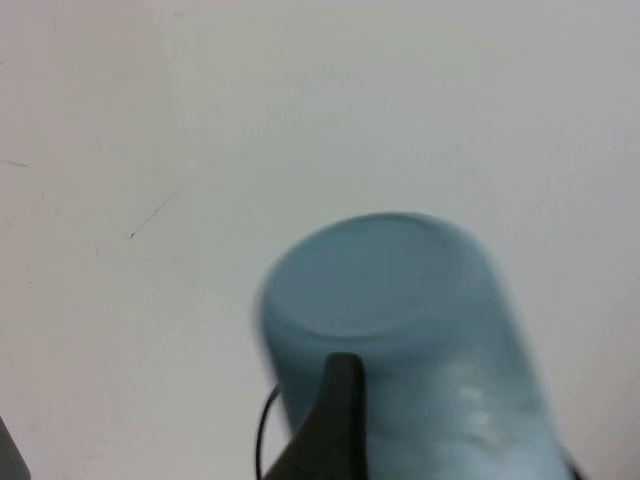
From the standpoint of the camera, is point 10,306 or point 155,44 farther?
point 10,306

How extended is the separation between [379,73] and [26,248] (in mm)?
450

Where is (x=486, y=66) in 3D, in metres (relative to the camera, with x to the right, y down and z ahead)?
(0.138, -0.152, 0.517)

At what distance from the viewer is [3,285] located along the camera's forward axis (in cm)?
73.3

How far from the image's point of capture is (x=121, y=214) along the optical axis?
2.177 feet

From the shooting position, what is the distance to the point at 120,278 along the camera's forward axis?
2.342ft

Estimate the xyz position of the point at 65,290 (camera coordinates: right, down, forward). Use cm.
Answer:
(-30.7, 5.3, 73.2)

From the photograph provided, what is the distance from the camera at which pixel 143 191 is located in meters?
0.644

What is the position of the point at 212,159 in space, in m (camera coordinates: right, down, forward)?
(-0.110, -0.087, 0.610)

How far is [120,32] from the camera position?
555 millimetres

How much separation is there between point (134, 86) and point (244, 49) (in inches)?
4.58

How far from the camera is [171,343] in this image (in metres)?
0.768

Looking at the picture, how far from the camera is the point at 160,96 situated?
0.581 m

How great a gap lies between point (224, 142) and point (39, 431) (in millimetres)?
570

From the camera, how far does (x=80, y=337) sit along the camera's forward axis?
0.776 meters

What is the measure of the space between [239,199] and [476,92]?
257 mm

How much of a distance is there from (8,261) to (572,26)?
63.6 centimetres

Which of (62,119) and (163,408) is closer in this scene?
(62,119)

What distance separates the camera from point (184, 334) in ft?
2.482

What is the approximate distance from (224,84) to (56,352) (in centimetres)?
44.8
